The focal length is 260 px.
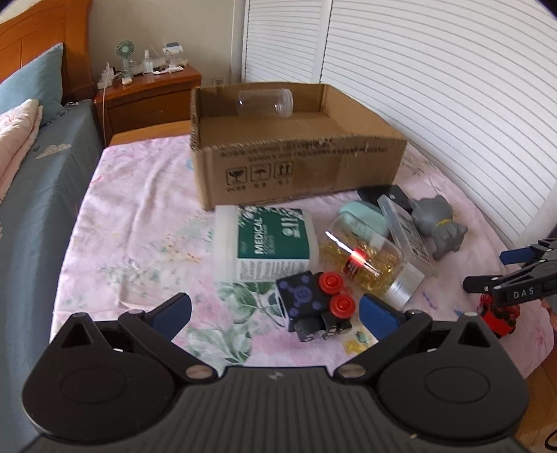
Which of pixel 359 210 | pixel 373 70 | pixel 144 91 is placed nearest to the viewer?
pixel 359 210

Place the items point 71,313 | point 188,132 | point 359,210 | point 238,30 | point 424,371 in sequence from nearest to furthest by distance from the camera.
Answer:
point 424,371
point 71,313
point 359,210
point 188,132
point 238,30

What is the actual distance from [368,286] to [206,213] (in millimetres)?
177

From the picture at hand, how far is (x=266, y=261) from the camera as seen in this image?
190 millimetres

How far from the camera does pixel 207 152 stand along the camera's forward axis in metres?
0.216

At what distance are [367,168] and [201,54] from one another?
1363 millimetres

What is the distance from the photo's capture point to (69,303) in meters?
0.180

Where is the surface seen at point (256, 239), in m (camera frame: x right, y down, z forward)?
(-0.015, 0.004, 0.195)

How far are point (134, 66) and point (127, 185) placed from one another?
1.081 meters

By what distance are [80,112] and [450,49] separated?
1.182 meters

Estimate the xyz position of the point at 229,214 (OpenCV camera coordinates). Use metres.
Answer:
(-0.039, -0.017, 0.212)

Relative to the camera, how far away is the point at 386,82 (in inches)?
21.06

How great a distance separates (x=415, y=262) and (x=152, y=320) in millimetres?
216

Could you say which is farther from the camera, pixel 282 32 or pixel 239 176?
pixel 282 32

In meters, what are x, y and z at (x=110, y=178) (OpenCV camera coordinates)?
(-0.230, -0.078, 0.301)

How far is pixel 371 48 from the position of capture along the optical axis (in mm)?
521

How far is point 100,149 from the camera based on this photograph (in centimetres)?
85.1

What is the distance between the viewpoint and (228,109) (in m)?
0.412

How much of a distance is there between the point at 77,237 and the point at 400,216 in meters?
0.358

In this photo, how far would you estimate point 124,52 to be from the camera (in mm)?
810

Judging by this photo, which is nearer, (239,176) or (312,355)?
(312,355)

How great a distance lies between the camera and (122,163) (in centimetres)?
32.5

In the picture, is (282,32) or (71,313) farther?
(282,32)
